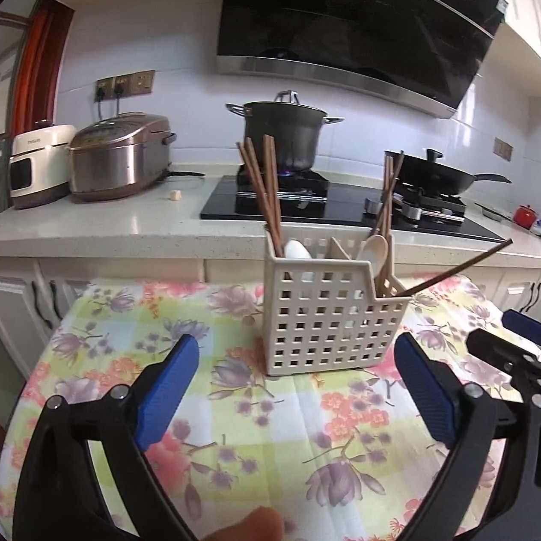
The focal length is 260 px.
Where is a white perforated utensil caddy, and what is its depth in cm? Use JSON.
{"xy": [327, 319], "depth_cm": 24.5}
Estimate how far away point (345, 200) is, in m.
0.664
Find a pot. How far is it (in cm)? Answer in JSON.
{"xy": [294, 124], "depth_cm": 52.6}
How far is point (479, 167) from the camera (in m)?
1.041
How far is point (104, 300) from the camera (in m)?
0.339
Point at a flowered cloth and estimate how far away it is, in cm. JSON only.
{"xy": [339, 451], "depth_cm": 19.9}
